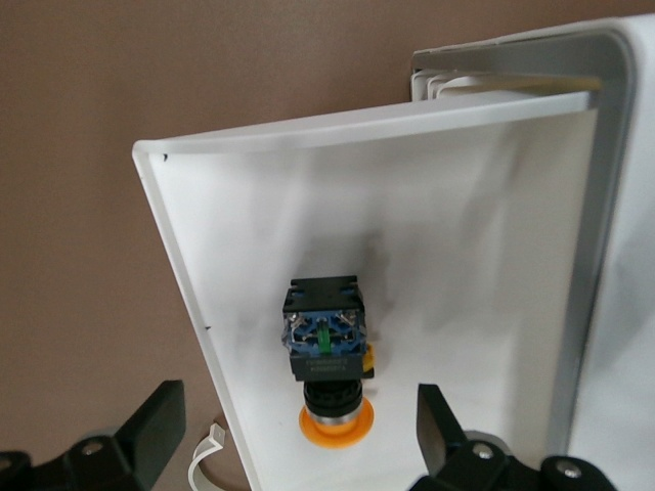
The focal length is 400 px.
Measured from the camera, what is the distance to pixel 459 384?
0.214 metres

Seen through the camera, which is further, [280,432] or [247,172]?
[280,432]

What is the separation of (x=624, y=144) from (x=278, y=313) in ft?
0.513

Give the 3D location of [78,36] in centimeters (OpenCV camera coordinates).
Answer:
(-21.2, -17.8, 33.1)

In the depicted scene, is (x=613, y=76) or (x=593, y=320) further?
(x=593, y=320)

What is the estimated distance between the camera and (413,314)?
0.646ft

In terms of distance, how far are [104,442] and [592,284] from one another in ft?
0.462

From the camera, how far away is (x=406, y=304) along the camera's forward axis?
0.640 ft

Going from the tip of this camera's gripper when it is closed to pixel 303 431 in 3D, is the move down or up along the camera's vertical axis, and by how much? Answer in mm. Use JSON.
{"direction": "down", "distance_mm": 33}

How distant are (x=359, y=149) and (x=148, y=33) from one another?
276 millimetres

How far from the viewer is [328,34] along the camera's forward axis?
330mm

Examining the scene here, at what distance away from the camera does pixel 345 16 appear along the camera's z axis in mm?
325

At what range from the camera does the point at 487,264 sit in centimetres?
17.4

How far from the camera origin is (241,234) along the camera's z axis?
0.183 metres

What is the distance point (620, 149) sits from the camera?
0.090 metres

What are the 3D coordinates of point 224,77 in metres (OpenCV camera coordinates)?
(-0.092, -0.149, 0.345)

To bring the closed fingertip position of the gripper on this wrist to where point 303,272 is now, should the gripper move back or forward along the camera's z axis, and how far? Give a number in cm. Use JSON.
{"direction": "forward", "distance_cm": 2.9}

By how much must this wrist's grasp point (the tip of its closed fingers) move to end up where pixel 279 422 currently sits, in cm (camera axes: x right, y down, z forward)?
(-1.9, 4.5, 7.2)

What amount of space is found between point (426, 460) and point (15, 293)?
493 mm

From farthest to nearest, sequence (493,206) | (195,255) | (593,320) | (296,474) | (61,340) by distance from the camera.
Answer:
(61,340), (296,474), (195,255), (493,206), (593,320)

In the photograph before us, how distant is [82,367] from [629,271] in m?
0.560

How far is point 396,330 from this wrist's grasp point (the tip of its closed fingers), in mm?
63

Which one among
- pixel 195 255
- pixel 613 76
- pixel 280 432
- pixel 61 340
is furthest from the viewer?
pixel 61 340

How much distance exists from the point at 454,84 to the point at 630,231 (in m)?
0.129

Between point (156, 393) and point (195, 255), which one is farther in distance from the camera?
point (195, 255)

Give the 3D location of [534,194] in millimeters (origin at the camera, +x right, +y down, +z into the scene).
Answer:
(77, -20, 148)

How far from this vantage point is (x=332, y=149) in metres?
0.161
